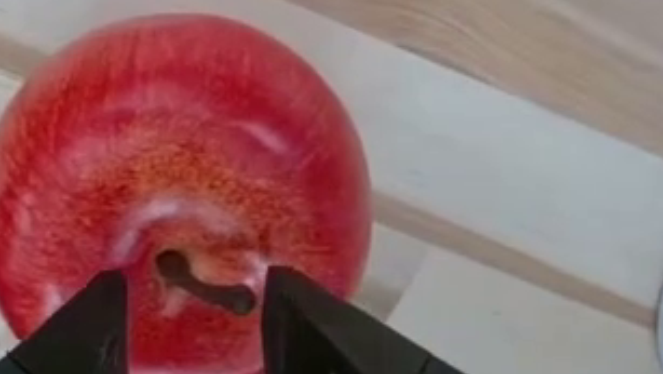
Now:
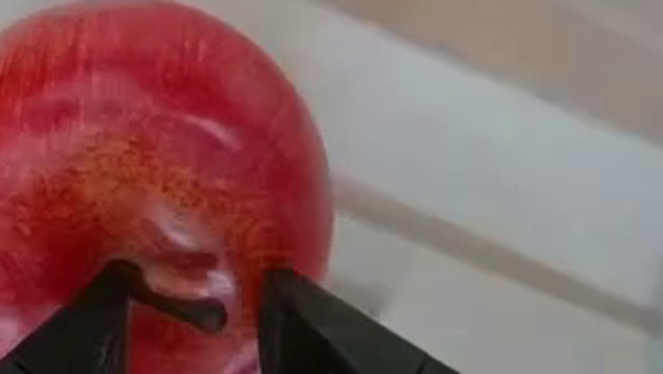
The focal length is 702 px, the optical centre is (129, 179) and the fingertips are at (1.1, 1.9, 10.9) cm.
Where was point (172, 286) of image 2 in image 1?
[216, 275]
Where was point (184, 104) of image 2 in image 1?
[230, 111]
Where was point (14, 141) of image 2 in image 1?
[78, 144]
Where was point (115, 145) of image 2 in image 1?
[167, 148]
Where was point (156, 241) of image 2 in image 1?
[203, 233]
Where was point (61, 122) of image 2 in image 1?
[120, 126]
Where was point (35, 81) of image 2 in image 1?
[98, 90]
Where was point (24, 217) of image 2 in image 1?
[86, 210]
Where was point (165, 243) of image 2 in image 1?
[211, 235]
